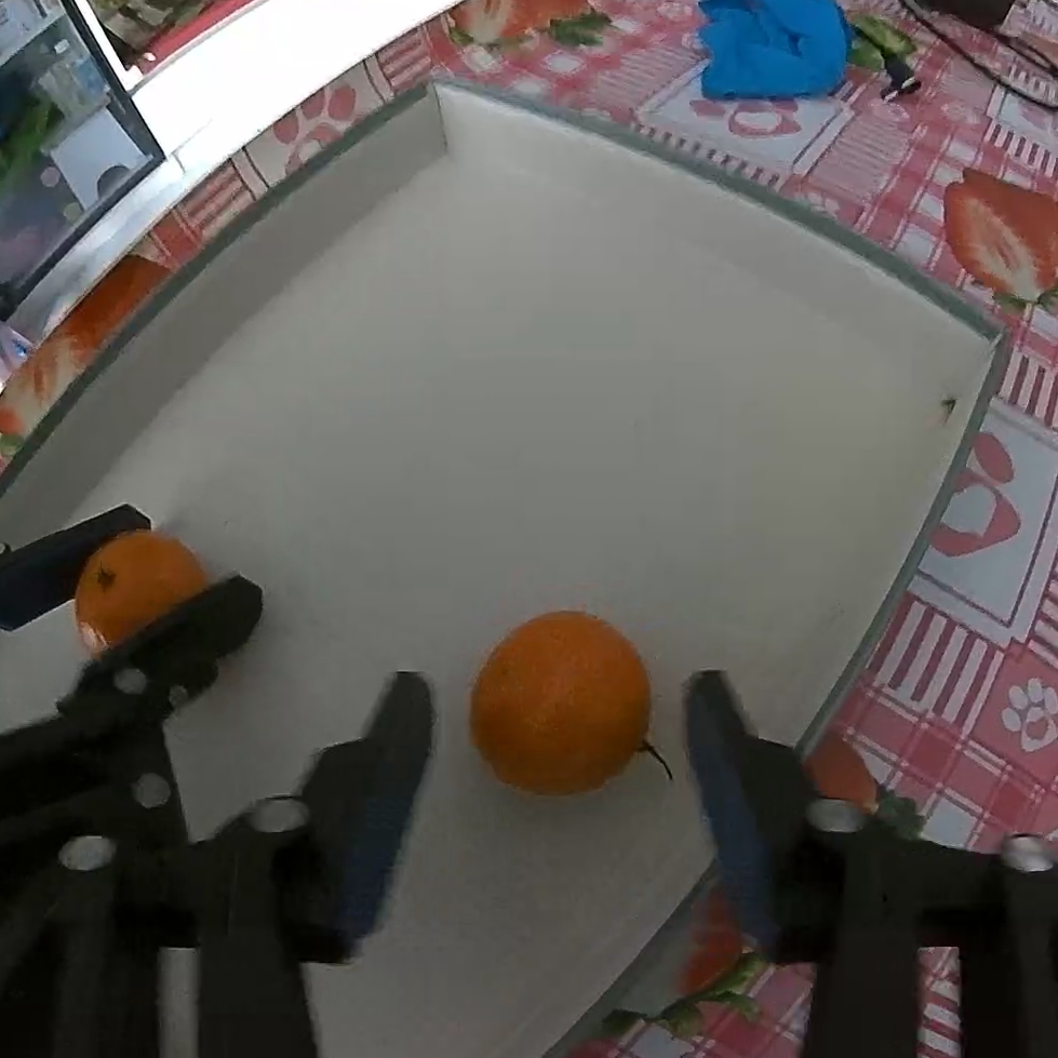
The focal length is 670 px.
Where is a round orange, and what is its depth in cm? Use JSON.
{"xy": [560, 696], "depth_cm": 11.5}
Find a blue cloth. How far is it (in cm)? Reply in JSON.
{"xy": [776, 38], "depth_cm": 23.9}
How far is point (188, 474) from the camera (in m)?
0.179
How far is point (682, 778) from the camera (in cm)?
13.5
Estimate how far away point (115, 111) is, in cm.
95.6
